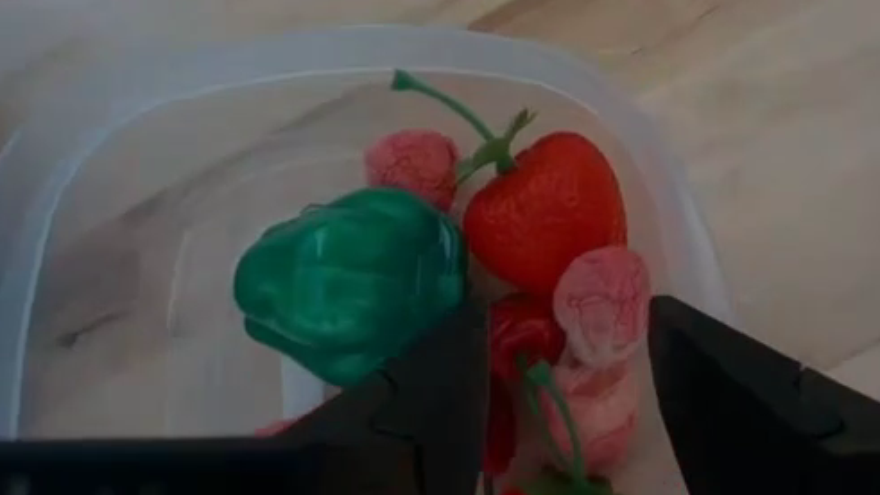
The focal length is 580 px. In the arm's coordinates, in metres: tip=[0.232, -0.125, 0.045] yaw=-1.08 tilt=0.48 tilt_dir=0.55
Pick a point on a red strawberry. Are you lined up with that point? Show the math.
Red strawberry: at (542, 210)
Going straight down, the gripper lands at: (567, 325)
Error right in the image: about -0.004 m
Error up in the image: about 0.024 m
Image right, in the arm's axes = (cos(yaw), sin(yaw)) = (cos(-1.08), sin(-1.08)) = (0.471, -0.882)
Image up, in the arm's axes = (-sin(yaw), cos(yaw)) = (0.882, 0.471)
Move = error right * image right + error up * image up = -0.004 * (0.471, -0.882) + 0.024 * (0.882, 0.471) = (0.019, 0.015) m
New position = tip + move = (0.232, -0.125) + (0.019, 0.015) = (0.251, -0.110) m
Length of the move = sqrt(0.019^2 + 0.015^2) = 0.024 m
Lined up (within 0.02 m)? 0.024 >= 0.02, so no
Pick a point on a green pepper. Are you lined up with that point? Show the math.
Green pepper: at (350, 278)
Going straight down, the gripper lands at: (567, 325)
Error right in the image: about -0.044 m
Error up in the image: about 0.010 m
Image right, in the arm's axes = (cos(yaw), sin(yaw)) = (cos(-1.08), sin(-1.08)) = (0.471, -0.882)
Image up, in the arm's axes = (-sin(yaw), cos(yaw)) = (0.882, 0.471)
Move = error right * image right + error up * image up = -0.044 * (0.471, -0.882) + 0.010 * (0.882, 0.471) = (-0.012, 0.044) m
New position = tip + move = (0.232, -0.125) + (-0.012, 0.044) = (0.220, -0.081) m
Length of the move = sqrt((-0.012)^2 + 0.044^2) = 0.046 m
Lined up (within 0.02 m)? 0.046 >= 0.02, so no
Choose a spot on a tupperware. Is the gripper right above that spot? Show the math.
Tupperware: at (47, 205)
Going straight down, the gripper lands at: (567, 325)
Error right in the image: about -0.164 m
Error up in the image: about 0.037 m
Image right, in the arm's axes = (cos(yaw), sin(yaw)) = (cos(-1.08), sin(-1.08)) = (0.471, -0.882)
Image up, in the arm's axes = (-sin(yaw), cos(yaw)) = (0.882, 0.471)
Move = error right * image right + error up * image up = -0.164 * (0.471, -0.882) + 0.037 * (0.882, 0.471) = (-0.045, 0.162) m
New position = tip + move = (0.232, -0.125) + (-0.045, 0.162) = (0.187, 0.037) m
Length of the move = sqrt((-0.045)^2 + 0.162^2) = 0.168 m
Lined up (within 0.02 m)? 0.168 >= 0.02, so no
